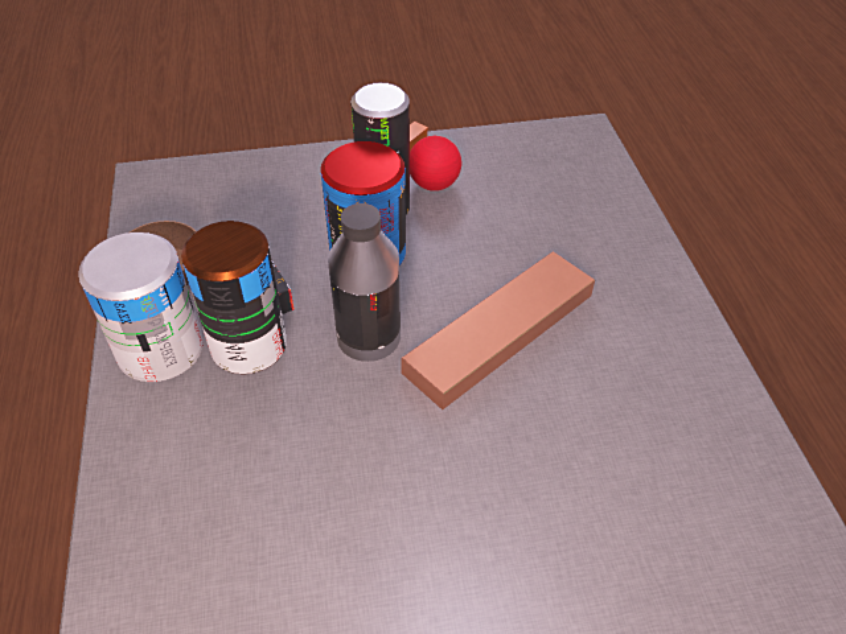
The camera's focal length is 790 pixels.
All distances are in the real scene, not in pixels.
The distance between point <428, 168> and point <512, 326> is 0.209 m.
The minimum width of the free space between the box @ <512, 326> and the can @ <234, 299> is 0.105 m.
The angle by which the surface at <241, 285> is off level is 90°.
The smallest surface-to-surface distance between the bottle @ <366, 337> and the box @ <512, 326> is 0.023 m.
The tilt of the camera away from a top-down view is 42°.
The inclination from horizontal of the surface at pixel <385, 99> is 0°.
